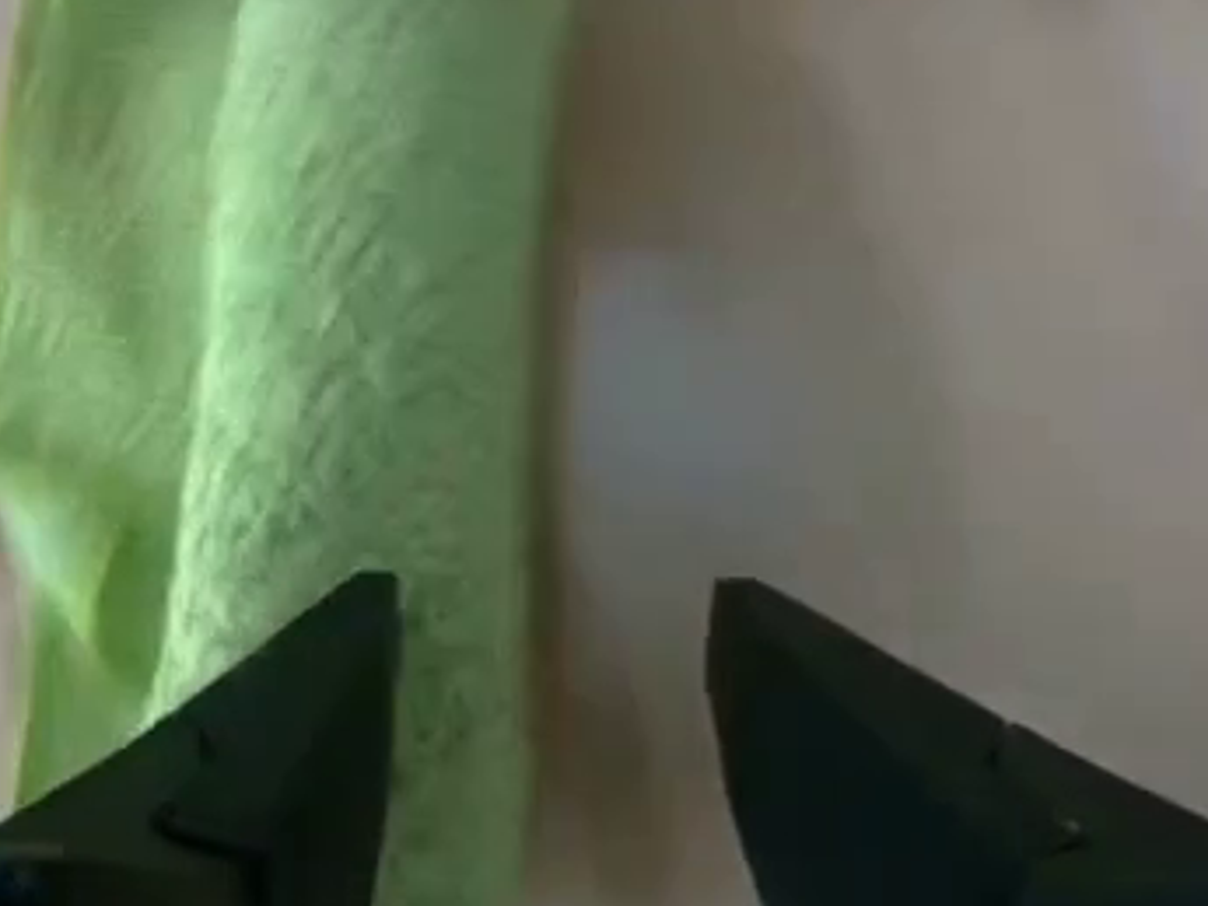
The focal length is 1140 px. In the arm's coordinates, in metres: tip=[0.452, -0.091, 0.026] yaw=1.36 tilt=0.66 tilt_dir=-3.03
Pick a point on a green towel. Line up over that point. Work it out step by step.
Green towel: at (246, 414)
Where the gripper would land: (615, 658)
Gap right in the picture ≈ -0.036 m
Gap up in the picture ≈ 0.025 m
Picture right, in the arm's axes = (cos(yaw), sin(yaw)) = (cos(1.36), sin(1.36)) = (0.209, 0.978)
Picture up, in the arm's axes = (-sin(yaw), cos(yaw)) = (-0.978, 0.209)
Move = gap right × picture right + gap up × picture up = -0.036 × (0.209, 0.978) + 0.025 × (-0.978, 0.209) = (-0.032, -0.030) m
Goal = tip + move = (0.452, -0.091) + (-0.032, -0.030) = (0.420, -0.121) m
Length of the move = √((-0.032)² + (-0.030)²) = 0.044 m
Lined up before moving (within 0.02 m)? 0.044 ≥ 0.02, so no
